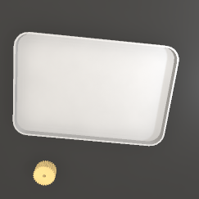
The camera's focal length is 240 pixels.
viewer distance to the tray seen at (92, 88) (cm) ... 43.7
lens-to-gear seen at (44, 173) distance (cm) ... 46.0
the tray seen at (92, 88) / the gear seen at (44, 173) distance (cm) ... 18.8
the point at (105, 148) / the point at (4, 196) distance (cm) ... 23.8
